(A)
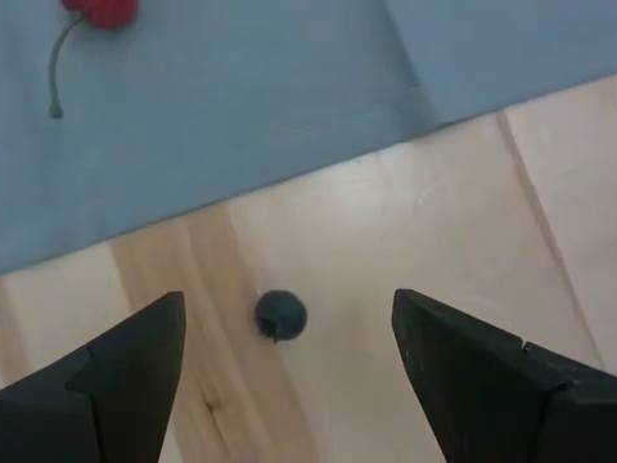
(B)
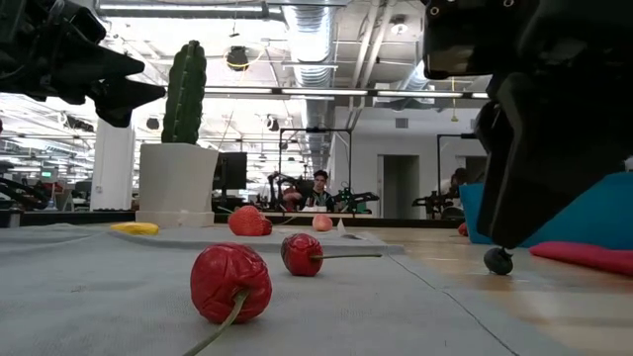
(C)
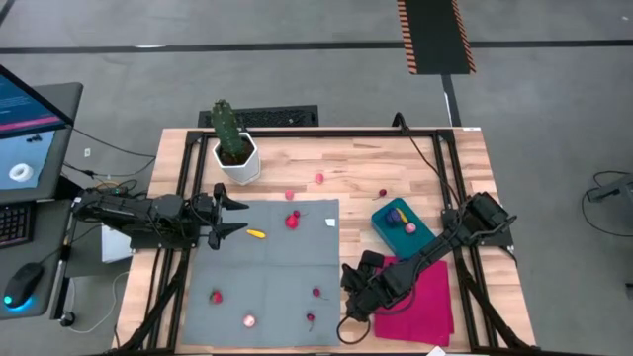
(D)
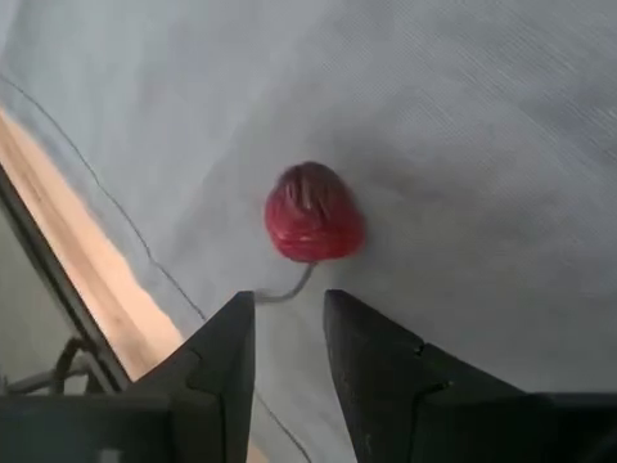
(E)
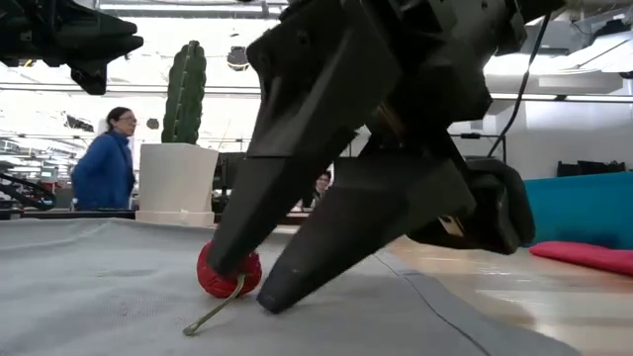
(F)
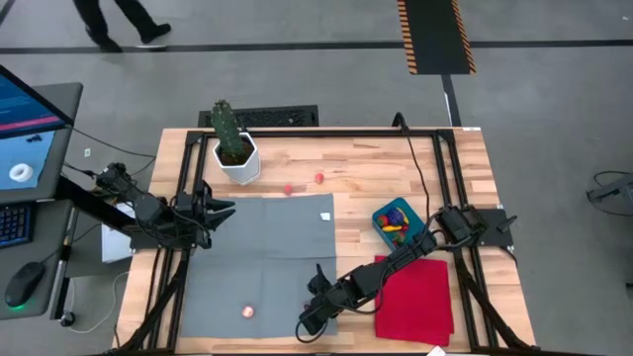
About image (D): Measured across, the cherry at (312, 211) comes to 0.02 m.
